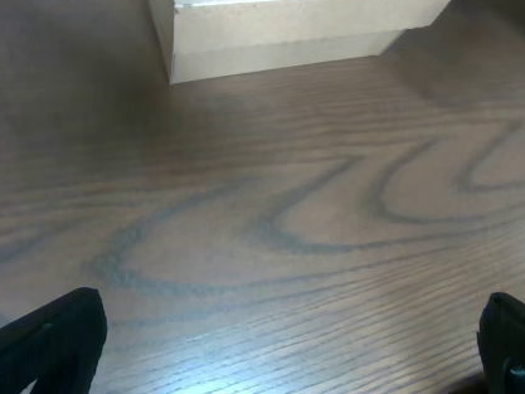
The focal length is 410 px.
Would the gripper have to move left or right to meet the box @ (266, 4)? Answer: left
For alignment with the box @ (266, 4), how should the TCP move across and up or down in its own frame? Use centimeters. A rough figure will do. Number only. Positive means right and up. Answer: (-1, 5)
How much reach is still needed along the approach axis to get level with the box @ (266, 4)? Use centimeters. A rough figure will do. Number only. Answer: 18
